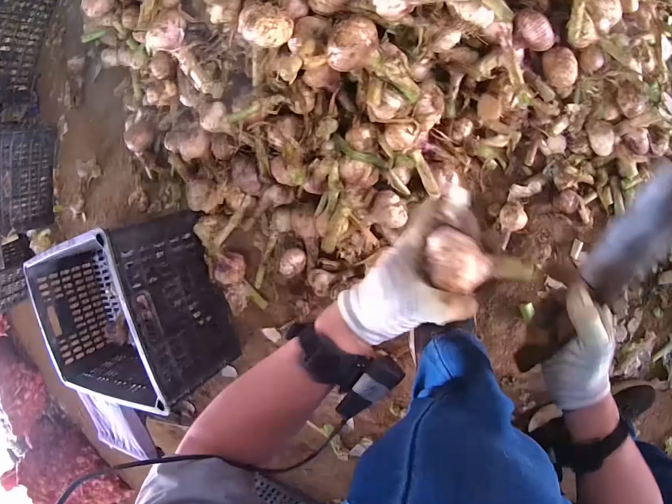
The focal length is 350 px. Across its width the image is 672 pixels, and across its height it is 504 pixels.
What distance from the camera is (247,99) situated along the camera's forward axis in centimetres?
40.0

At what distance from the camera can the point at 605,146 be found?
14.19 inches

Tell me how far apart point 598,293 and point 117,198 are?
0.867 meters

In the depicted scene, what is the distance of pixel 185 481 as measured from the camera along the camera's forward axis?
0.210 metres

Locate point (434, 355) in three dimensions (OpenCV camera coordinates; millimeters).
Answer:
(114, 121, 380)

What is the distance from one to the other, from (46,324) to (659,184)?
0.985m

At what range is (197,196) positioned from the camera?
0.530 m

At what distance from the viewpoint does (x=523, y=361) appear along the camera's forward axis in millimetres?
311

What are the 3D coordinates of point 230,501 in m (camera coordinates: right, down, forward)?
(-0.080, 0.188, 0.202)

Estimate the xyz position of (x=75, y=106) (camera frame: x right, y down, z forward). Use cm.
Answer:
(-67.7, -36.3, 64.7)

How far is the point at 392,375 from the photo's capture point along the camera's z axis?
29.4 cm

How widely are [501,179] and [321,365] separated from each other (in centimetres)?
36.9

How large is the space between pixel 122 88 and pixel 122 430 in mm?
705

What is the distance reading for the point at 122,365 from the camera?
2.129 ft

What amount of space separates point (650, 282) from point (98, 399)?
1097 mm

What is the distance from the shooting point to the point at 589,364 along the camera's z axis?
0.221 m

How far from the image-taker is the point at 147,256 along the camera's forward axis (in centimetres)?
46.2

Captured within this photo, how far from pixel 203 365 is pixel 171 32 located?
50.5 centimetres
